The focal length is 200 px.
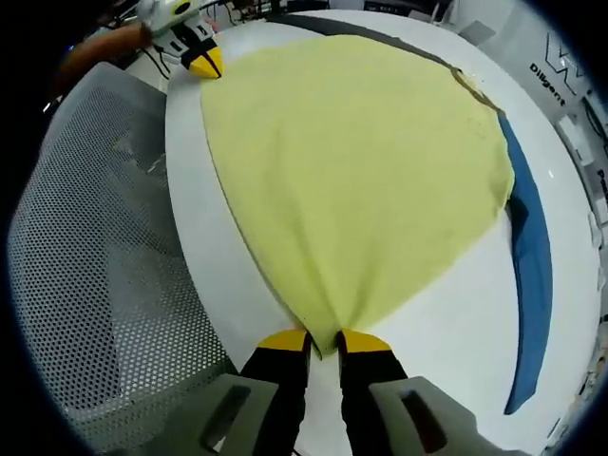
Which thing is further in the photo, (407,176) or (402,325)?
(407,176)

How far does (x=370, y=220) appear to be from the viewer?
13.6 cm

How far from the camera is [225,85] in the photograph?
177 millimetres

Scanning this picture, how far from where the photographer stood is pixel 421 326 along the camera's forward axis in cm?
12.0

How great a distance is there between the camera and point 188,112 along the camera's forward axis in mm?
174

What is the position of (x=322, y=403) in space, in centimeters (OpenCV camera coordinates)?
(0.5, 11.9, 10.8)

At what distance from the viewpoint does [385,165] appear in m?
0.147

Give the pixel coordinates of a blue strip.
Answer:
(534, 276)

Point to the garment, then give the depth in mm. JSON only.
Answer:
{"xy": [361, 162], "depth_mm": 147}

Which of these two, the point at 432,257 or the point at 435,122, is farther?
the point at 435,122

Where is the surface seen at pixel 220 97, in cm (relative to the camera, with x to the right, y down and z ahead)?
(-11.0, -16.3, 17.1)

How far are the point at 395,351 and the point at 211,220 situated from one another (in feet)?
0.549

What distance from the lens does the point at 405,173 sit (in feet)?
0.479

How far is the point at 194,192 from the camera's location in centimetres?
14.7

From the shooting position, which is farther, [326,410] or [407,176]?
[407,176]

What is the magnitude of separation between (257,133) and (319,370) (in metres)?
0.194

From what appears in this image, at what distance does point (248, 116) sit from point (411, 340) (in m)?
0.236

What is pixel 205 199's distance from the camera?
0.476ft

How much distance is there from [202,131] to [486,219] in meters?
0.297
